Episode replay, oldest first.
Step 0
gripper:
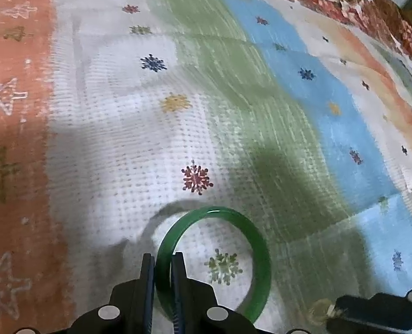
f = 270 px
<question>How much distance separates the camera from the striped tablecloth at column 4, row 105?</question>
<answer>~15.1 centimetres</answer>
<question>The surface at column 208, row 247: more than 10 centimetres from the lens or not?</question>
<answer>yes</answer>
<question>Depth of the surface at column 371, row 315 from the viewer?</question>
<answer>~11.1 centimetres</answer>
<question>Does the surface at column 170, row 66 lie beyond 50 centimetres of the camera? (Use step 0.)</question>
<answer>no</answer>
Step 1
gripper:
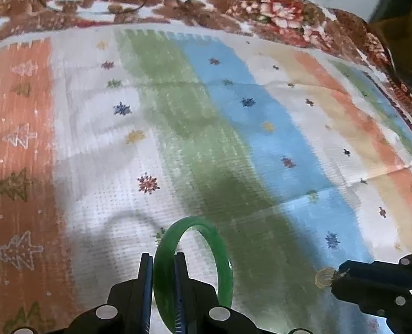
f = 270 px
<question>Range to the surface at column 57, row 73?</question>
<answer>~33.3 centimetres</answer>
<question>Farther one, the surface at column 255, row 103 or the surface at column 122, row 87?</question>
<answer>the surface at column 255, row 103</answer>
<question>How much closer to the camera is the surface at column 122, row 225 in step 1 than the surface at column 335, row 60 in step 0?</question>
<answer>15.3 centimetres</answer>
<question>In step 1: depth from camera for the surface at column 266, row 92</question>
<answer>~45.0 centimetres</answer>
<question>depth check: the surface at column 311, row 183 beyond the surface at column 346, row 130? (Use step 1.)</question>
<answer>no</answer>
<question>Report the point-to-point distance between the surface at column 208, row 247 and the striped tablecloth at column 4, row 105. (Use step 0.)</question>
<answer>~17.4 centimetres</answer>
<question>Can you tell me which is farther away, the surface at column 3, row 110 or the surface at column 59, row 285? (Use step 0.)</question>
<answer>the surface at column 3, row 110</answer>
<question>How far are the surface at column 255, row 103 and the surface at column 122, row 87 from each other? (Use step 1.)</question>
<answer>~20.2 centimetres</answer>
